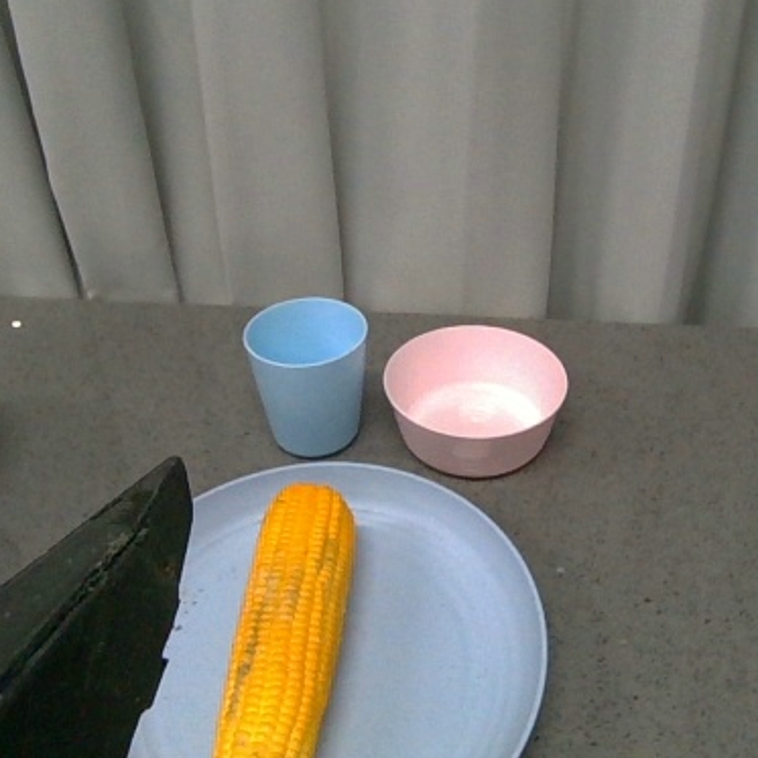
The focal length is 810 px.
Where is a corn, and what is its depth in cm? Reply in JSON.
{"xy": [287, 620], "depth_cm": 36.6}
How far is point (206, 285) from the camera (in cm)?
70.6
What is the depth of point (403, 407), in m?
0.553
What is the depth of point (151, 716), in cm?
36.8
